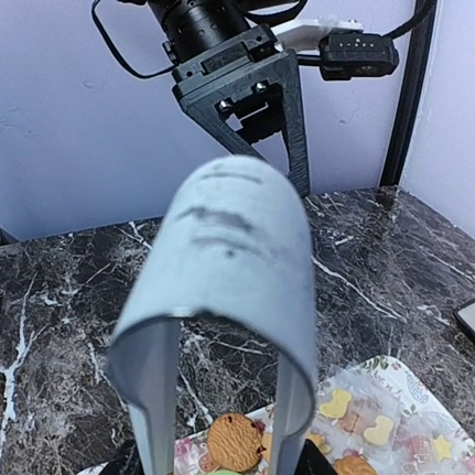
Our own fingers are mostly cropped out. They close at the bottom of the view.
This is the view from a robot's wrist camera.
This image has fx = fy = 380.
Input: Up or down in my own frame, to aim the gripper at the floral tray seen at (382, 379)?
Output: Go down.
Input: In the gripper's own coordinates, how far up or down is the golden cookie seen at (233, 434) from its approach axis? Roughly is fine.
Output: It's 12 cm down.
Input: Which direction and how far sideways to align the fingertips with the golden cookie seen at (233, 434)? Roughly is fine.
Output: Something like 1 cm to the right.
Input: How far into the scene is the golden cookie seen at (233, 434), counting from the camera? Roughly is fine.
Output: It's roughly 24 cm from the lens.
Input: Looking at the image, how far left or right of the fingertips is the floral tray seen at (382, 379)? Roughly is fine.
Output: Probably 15 cm to the right.
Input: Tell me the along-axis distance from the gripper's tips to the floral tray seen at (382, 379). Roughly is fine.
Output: About 17 cm along the axis.
